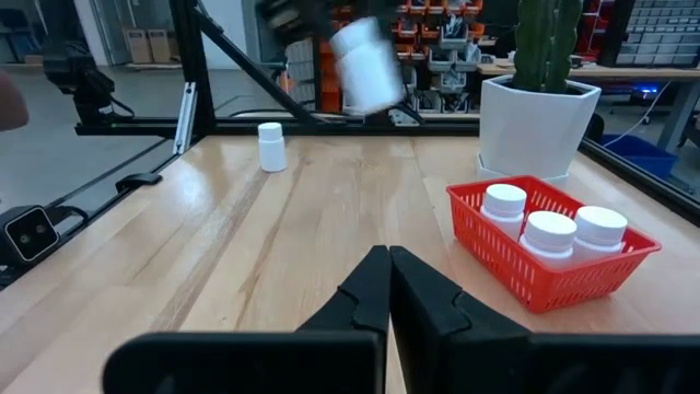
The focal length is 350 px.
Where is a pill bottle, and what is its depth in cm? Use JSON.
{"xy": [504, 197], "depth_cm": 32.1}
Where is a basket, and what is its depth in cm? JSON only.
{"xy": [548, 289], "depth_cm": 27.6}
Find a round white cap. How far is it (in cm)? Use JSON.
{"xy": [602, 223], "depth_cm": 28.4}
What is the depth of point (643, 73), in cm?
203.4
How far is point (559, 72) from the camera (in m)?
0.432
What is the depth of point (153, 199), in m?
0.484
